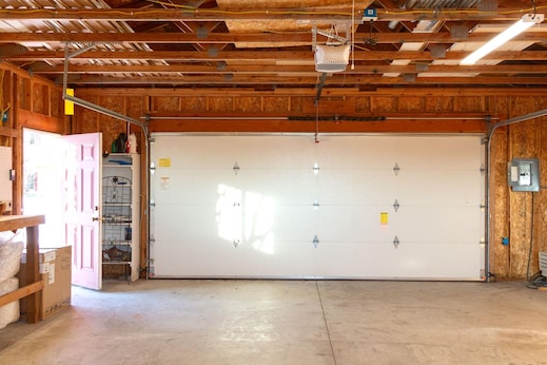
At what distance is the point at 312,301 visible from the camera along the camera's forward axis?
525 cm

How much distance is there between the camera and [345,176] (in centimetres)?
646

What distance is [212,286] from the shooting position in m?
6.04

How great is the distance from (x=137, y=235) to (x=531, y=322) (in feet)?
18.2

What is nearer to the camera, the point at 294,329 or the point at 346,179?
the point at 294,329

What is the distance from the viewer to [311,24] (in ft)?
12.6

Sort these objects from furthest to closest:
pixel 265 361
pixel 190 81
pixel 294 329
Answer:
pixel 190 81 > pixel 294 329 > pixel 265 361

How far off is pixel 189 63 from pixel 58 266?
121 inches

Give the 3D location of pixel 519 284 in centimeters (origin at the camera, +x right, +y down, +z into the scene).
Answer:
(383, 159, 611)

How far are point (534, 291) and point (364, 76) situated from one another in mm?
3992

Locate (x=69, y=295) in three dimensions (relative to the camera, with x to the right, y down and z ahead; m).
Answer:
(-2.57, 1.43, 5.03)

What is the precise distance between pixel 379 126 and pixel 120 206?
4.39m

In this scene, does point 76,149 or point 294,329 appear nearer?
point 294,329

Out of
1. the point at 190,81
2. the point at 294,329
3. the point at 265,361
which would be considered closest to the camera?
the point at 265,361

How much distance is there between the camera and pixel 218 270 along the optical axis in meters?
6.46

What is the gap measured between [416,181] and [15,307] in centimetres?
572

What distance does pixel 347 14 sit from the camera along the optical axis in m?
3.40

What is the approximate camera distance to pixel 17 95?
5373mm

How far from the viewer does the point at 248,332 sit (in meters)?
4.11

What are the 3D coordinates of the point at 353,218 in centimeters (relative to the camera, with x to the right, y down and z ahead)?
(131, 59, 645)

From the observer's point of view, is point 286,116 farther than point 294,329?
Yes

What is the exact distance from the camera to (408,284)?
619 cm

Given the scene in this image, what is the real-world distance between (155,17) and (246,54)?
4.58 ft
